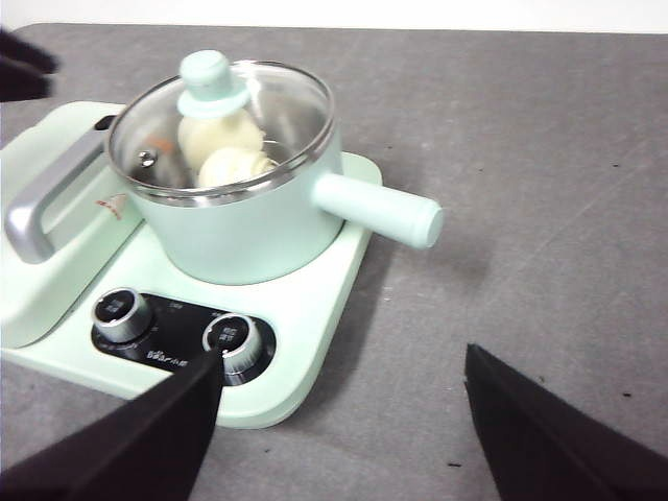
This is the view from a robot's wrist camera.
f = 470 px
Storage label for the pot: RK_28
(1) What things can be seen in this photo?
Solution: There is a pale green pot with a glass lid and pale round items inside, a pale green cooking appliance with two knobs and a silver handle, a dark grey surface and dark gripper fingers.
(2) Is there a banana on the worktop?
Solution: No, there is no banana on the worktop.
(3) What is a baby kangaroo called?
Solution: A joey
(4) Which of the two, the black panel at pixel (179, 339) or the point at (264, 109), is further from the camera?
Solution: The point at (264, 109)
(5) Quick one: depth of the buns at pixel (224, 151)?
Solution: 34.6 cm
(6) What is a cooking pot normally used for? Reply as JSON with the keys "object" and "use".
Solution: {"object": "cooking pot", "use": "heating and cooking food"}
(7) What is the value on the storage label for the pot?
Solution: The storage label for the pot says RK_28.
